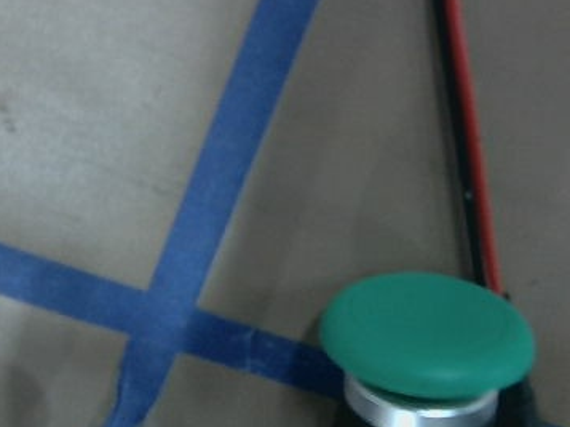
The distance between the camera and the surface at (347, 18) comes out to 14cm.
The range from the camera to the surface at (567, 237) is 16cm.
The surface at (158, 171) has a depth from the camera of 14cm.
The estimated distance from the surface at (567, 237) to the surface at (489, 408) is 5cm.
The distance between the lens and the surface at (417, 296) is 14cm.
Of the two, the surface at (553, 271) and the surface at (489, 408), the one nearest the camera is the surface at (489, 408).
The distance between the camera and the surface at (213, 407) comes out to 16cm.
